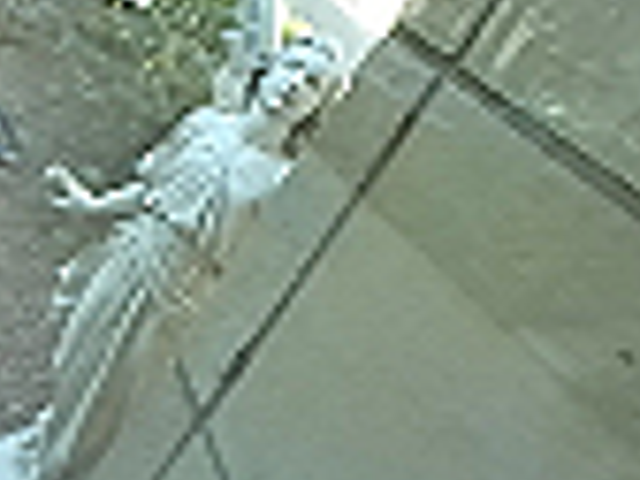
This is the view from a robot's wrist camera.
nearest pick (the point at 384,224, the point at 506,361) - The point at 506,361
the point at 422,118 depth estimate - 0.482 m
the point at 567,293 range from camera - 0.388 m
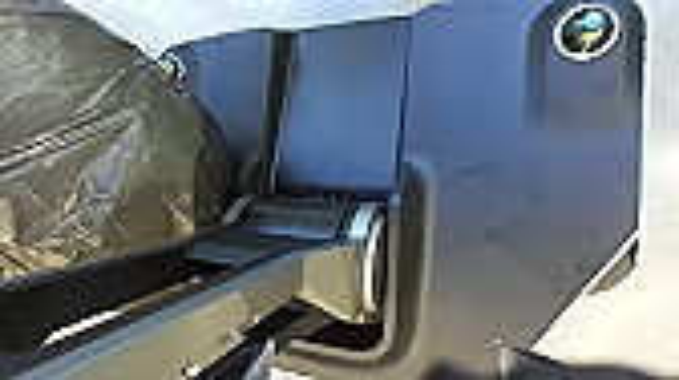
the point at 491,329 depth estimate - 0.366 m
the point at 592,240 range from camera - 0.342 m
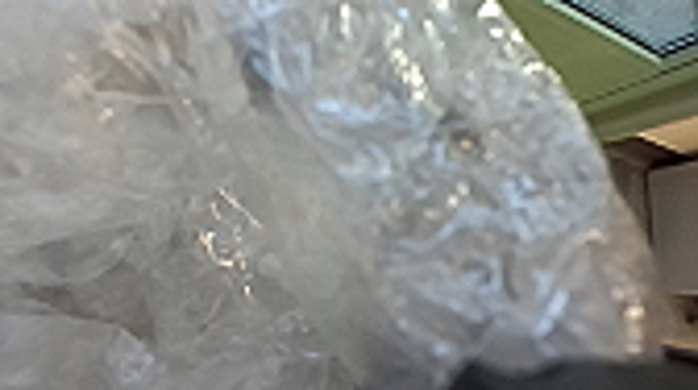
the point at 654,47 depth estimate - 0.865 m
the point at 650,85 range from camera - 1.009 m
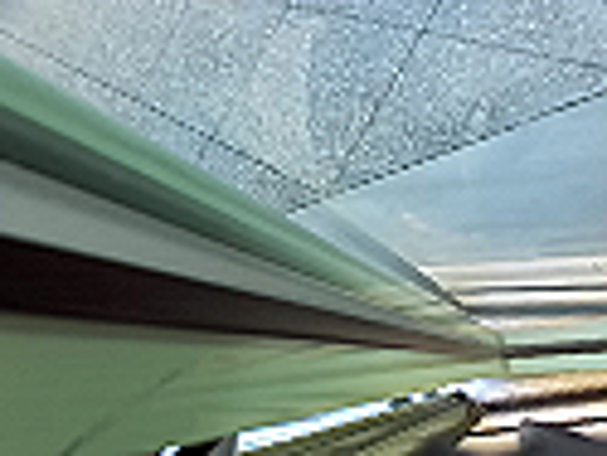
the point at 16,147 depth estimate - 0.142 m
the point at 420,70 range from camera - 1.076 m
